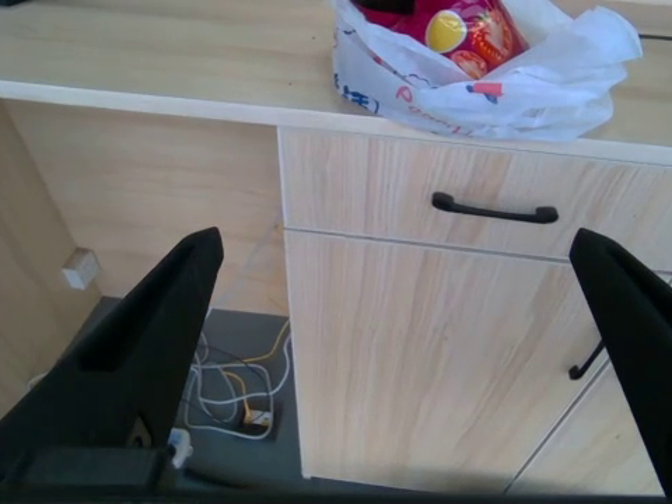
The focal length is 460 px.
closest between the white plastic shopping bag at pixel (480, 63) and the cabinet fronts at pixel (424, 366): The white plastic shopping bag.
